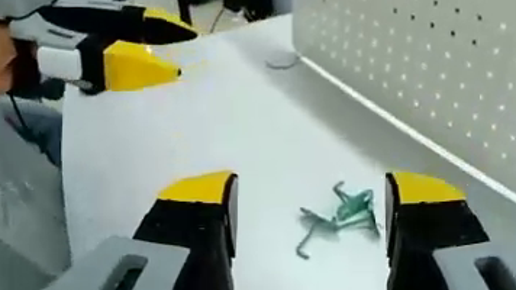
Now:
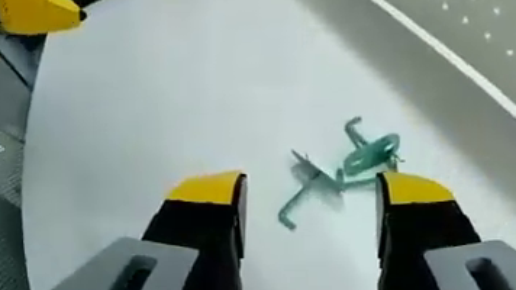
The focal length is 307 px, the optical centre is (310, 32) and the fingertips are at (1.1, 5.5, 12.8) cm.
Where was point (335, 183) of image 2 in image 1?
[333, 225]
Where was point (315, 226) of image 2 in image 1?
[319, 258]
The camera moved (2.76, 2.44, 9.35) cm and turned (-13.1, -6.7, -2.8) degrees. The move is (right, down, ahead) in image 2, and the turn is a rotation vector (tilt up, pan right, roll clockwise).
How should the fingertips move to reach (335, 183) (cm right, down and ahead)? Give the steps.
Match in image 1: (333, 225)
Lens distortion: too large to triangulate
Depth by eye ≈ 18.1 cm
Right of the camera ≈ 1.6 cm
Down from the camera ≈ 9.7 cm
From the fingertips = (right, down, depth) - fingertips = (1.6, 9.7, 18.1) - (1.1, 5.5, 12.8) = (0.5, 4.2, 5.3) cm
Is that point where the fingertips would close? no
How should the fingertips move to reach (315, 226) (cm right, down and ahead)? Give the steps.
Match in image 1: (319, 258)
Lens distortion: too large to triangulate
Depth by eye ≈ 16.2 cm
Right of the camera ≈ 0.3 cm
Down from the camera ≈ 12.0 cm
From the fingertips = (right, down, depth) - fingertips = (0.3, 12.0, 16.2) - (1.1, 5.5, 12.8) = (-0.8, 6.5, 3.4) cm
Is that point where the fingertips would close? no
